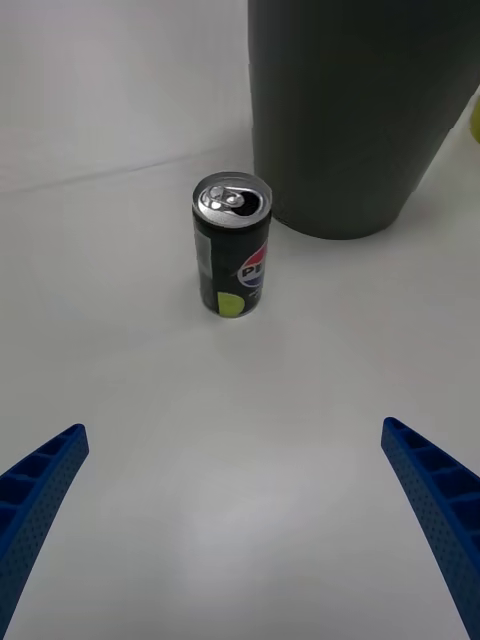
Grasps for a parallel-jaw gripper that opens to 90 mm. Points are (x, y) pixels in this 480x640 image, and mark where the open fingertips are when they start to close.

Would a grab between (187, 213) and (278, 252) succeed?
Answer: Yes

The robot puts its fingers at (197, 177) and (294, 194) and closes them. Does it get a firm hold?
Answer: No

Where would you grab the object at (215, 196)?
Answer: [[180, 233], [283, 233]]

